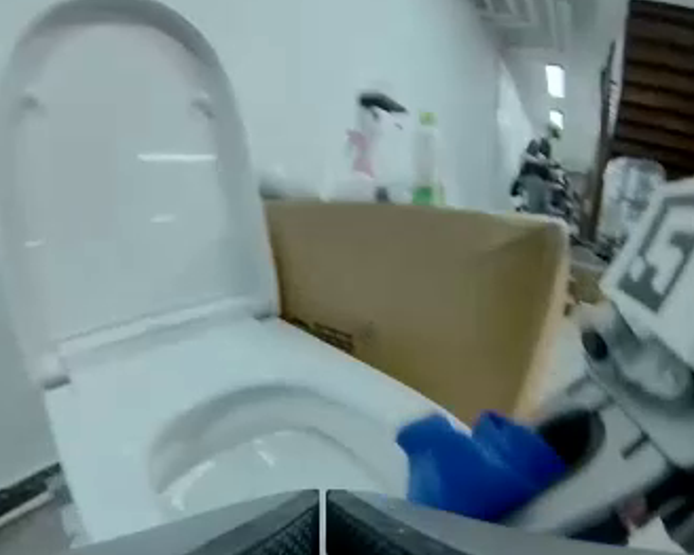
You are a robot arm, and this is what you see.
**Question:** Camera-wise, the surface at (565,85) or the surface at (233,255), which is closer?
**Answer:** the surface at (233,255)

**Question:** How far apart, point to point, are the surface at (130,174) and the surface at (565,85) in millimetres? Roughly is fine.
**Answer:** 5761 mm

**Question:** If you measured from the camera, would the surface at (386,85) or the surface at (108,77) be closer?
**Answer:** the surface at (108,77)

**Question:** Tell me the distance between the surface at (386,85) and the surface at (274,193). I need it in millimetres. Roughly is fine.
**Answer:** 1207 mm

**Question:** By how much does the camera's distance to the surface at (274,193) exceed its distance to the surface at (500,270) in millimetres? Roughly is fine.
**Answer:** 349 mm

